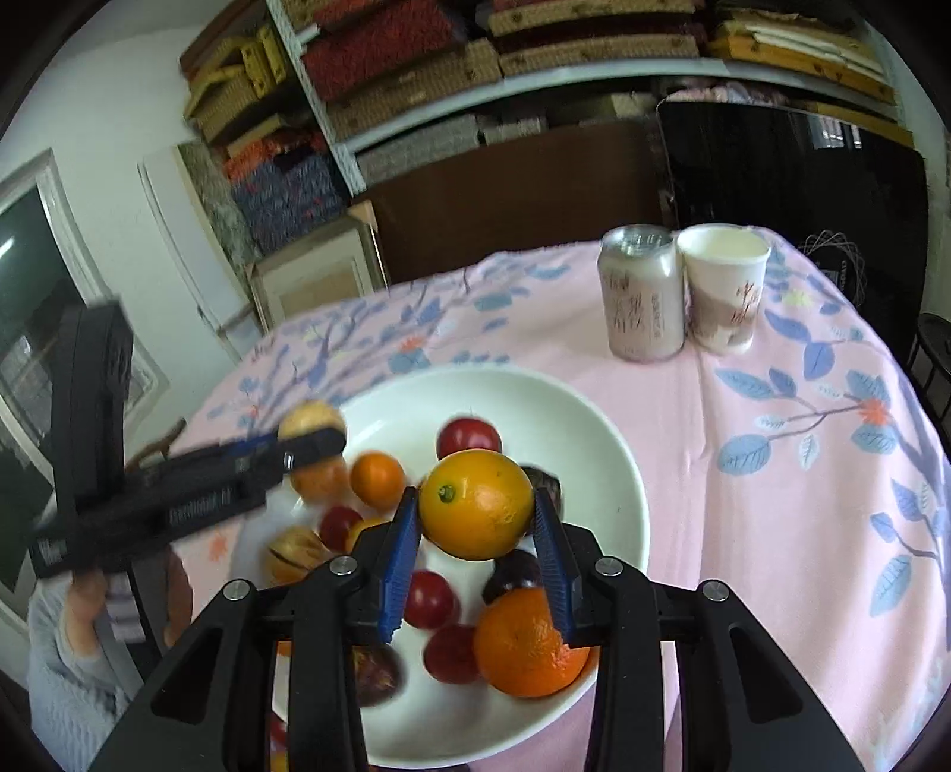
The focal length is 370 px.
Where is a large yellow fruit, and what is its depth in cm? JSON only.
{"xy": [476, 499], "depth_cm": 10.5}
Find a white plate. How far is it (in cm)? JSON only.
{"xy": [490, 714], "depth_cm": 11.5}
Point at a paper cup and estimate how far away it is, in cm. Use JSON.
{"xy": [724, 258], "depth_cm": 18.4}
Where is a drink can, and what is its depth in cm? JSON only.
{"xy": [639, 263], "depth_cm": 21.3}
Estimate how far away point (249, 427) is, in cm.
38.8
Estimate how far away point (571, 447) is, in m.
0.206
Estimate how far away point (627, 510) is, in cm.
15.7
